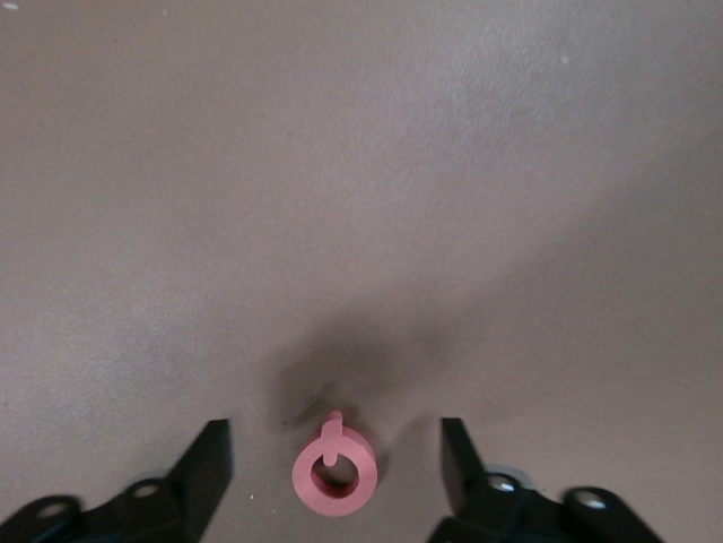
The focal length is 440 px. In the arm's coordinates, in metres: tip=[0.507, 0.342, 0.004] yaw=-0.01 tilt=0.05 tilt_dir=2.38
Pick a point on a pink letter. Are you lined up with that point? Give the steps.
Pink letter: pixel (334, 475)
Where the gripper would land: (335, 429)
Offset right in the image ≈ -0.002 m
Offset up in the image ≈ -0.023 m
Image right, in the arm's axes = (cos(yaw), sin(yaw)) = (cos(-0.01), sin(-0.01)) = (1.000, -0.010)
Image up, in the arm's axes = (-sin(yaw), cos(yaw)) = (0.010, 1.000)
Move = offset right × image right + offset up × image up = -0.002 × (1.000, -0.010) + (-0.023) × (0.010, 1.000) = (-0.002, -0.023) m
Goal = tip + move = (0.507, 0.342) + (-0.002, -0.023) = (0.505, 0.319) m
Distance to move = √((-0.002)² + (-0.023)²) = 0.023 m
Lined up (within 0.02 m)? 0.023 ≥ 0.02, so no
